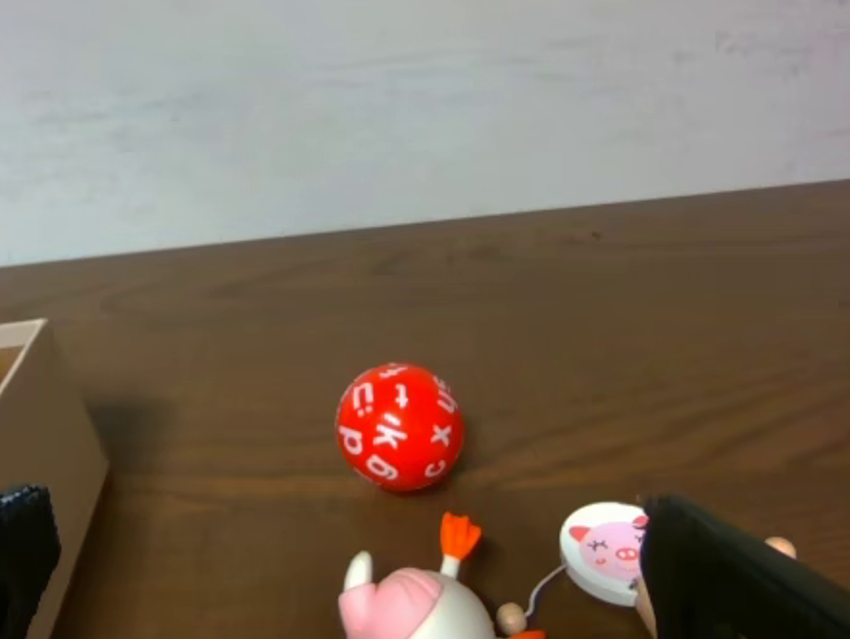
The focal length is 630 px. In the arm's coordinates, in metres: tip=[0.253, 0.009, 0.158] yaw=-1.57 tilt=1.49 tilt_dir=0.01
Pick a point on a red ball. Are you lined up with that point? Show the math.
Red ball: pixel (399, 418)
Spot straight below the gripper: below the image
Gap right in the image ≈ 0.007 m
Gap up in the image ≈ 0.158 m
Image right, in the arm's axes = (cos(yaw), sin(yaw)) = (cos(-1.57), sin(-1.57)) = (0.001, -1.000)
Image up, in the arm's axes = (-sin(yaw), cos(yaw)) = (1.000, 0.001)
Move = gap right × image right + gap up × image up = 0.007 × (0.001, -1.000) + 0.158 × (1.000, 0.001) = (0.158, -0.007) m
Goal = tip + move = (0.253, 0.009) + (0.158, -0.007) = (0.411, 0.002) m
Length of the move = √(0.158² + (-0.007)²) = 0.158 m
Lined up (within 0.02 m)? 0.158 ≥ 0.02, so no
